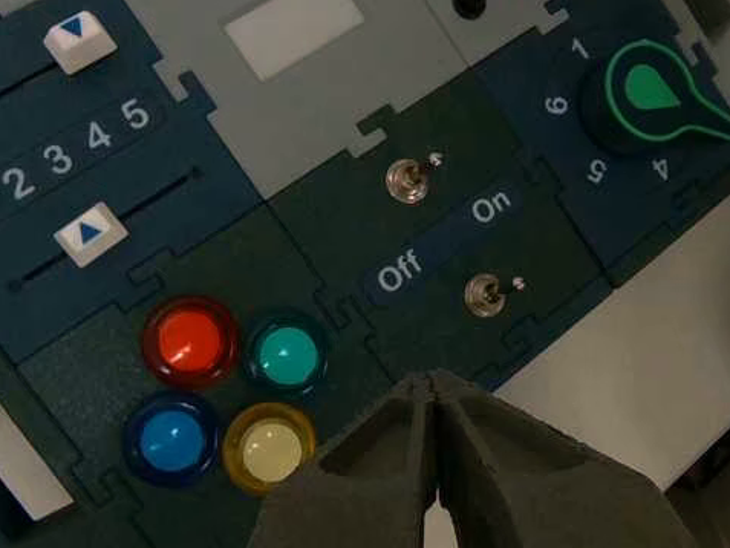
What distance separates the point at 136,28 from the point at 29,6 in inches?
1.38

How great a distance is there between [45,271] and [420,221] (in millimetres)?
133

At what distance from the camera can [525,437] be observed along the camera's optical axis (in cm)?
10.1

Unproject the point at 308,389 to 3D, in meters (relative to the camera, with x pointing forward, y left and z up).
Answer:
(0.239, 0.020, -0.042)

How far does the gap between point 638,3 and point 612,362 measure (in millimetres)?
187

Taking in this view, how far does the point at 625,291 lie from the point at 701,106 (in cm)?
13.2

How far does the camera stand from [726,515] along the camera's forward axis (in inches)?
21.54

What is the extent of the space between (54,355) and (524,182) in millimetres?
185

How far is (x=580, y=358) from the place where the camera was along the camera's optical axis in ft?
1.187

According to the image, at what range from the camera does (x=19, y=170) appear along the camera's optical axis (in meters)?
0.225

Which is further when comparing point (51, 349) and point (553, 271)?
point (553, 271)

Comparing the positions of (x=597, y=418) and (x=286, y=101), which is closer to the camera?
(x=286, y=101)

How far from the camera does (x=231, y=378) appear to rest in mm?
234

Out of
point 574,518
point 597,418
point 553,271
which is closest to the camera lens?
point 574,518

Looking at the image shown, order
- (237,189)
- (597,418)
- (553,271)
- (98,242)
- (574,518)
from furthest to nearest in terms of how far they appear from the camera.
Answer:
(597,418)
(553,271)
(237,189)
(98,242)
(574,518)

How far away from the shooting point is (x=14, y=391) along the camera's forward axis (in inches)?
8.59

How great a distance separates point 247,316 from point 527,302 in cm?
11.0

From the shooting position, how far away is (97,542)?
220mm

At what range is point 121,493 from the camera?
22.2 centimetres

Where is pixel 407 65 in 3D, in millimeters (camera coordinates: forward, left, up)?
(261, -17, 82)

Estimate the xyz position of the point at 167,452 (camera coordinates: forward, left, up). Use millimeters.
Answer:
(219, 65, -59)

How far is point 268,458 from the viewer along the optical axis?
22.6 centimetres

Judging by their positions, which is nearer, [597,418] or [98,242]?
[98,242]
